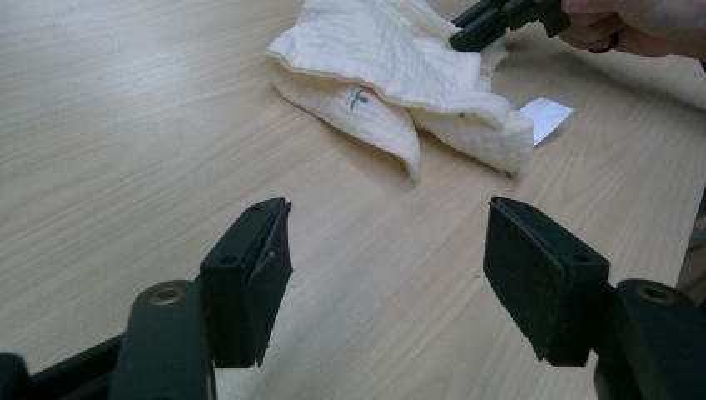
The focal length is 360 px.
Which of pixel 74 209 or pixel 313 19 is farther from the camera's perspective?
pixel 313 19

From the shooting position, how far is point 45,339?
12.5 cm

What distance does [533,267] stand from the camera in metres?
0.078

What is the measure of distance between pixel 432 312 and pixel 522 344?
0.042m

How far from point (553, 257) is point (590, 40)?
12.32 inches

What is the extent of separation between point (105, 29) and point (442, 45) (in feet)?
0.779

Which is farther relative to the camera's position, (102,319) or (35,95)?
(35,95)

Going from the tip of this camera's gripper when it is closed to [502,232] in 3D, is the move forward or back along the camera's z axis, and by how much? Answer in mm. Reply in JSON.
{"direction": "back", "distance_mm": 20}

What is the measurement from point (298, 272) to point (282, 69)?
12.7 centimetres

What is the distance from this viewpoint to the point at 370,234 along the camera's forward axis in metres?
0.177

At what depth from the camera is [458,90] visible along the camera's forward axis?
23.6 centimetres

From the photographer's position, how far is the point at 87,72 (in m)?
0.204

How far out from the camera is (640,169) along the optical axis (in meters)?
0.257

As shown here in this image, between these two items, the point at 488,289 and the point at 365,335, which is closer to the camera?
the point at 365,335

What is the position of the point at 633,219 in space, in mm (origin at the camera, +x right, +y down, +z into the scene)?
(176, 12, 223)

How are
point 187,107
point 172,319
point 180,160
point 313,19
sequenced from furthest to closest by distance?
point 313,19 → point 187,107 → point 180,160 → point 172,319

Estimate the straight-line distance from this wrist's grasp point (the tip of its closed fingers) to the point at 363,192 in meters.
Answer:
0.080

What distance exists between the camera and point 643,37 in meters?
0.292

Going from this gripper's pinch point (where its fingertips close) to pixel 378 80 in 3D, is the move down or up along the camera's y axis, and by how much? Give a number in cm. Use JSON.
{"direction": "up", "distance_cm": 7.3}

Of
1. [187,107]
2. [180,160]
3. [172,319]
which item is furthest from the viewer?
[187,107]

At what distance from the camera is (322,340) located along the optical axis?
143 millimetres

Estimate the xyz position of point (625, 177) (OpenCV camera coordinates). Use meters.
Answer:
(0.189, -0.015, 0.247)

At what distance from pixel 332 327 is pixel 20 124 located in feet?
0.590

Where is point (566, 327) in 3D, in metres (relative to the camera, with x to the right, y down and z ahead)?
(0.043, 0.025, 0.071)

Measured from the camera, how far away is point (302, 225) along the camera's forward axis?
172 mm

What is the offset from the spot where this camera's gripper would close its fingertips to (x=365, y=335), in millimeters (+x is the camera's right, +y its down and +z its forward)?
(-5, 49, 35)

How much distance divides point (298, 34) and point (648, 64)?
38.3cm
